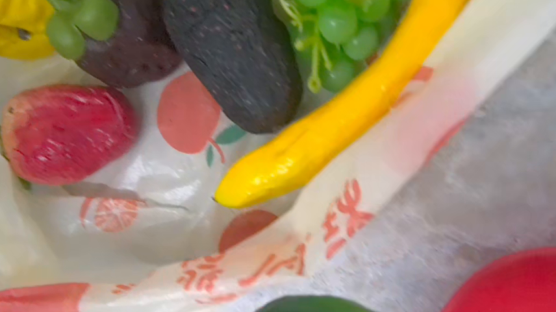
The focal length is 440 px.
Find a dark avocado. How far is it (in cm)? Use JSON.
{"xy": [228, 33], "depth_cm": 20.2}
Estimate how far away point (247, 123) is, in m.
0.215
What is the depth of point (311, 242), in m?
0.180
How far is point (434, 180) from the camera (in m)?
0.233
